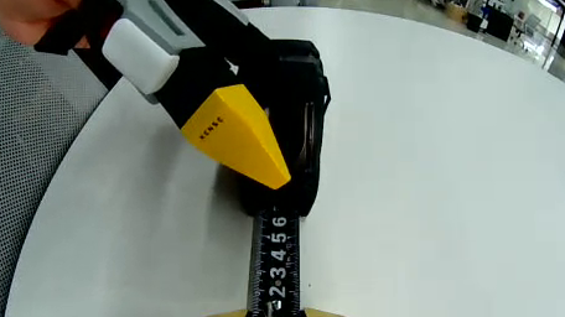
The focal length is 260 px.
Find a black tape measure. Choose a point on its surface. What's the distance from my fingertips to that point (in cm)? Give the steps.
Where the fingertips would meet: pixel (276, 307), depth ~ 12.5 cm
Black tape measure: pixel (276, 227), depth ~ 14.0 cm
Forward = object depth - fingertip depth = 14.0 - 12.5 = 1.5 cm
Right of the fingertips ~ 0.0 cm
Down from the fingertips ~ -4.0 cm
Straight-line distance = sqrt(forward**2 + right**2 + down**2) = sqrt(1.5**2 + 0.0**2 + (-4.0)**2) = 4.3 cm
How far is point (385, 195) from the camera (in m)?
0.165
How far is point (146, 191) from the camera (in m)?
0.177
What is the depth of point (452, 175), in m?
0.172
